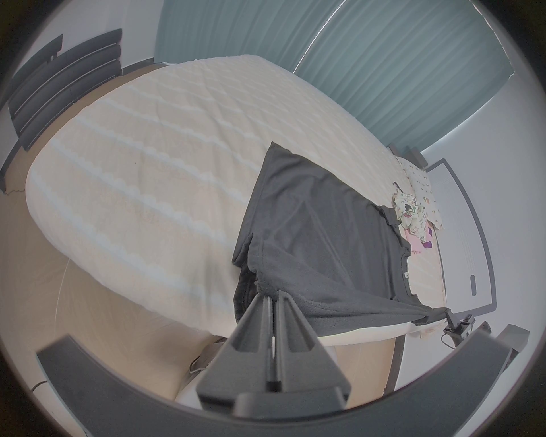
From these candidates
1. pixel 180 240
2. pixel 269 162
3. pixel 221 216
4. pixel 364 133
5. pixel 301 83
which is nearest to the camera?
pixel 180 240

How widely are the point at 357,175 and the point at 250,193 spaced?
40.9 centimetres

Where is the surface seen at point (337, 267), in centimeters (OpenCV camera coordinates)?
(12.3, 9.1, 25.5)

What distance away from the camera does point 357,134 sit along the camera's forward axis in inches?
29.29

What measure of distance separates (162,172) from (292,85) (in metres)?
0.84

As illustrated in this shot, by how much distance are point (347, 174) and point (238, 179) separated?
1.176 feet

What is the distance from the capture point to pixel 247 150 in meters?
0.28

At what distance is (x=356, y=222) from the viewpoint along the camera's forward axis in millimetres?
340

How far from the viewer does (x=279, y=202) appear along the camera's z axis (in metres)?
0.25

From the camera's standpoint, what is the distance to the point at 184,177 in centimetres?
20.2

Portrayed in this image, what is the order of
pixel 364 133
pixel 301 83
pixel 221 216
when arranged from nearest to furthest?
pixel 221 216 < pixel 301 83 < pixel 364 133

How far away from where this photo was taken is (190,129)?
0.24 m

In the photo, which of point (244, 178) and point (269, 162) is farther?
point (269, 162)

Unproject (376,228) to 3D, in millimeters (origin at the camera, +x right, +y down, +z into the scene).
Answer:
(306, 29, 378)

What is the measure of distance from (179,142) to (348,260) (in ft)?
1.29

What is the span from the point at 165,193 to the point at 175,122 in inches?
6.71

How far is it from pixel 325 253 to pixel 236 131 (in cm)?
30.7

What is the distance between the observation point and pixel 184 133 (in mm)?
230

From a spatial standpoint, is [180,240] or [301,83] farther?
[301,83]

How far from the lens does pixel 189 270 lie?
0.525 ft

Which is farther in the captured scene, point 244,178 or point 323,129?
point 323,129

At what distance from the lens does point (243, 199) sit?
9.18 inches

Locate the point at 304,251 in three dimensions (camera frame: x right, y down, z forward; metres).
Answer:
(0.053, 0.052, 0.233)
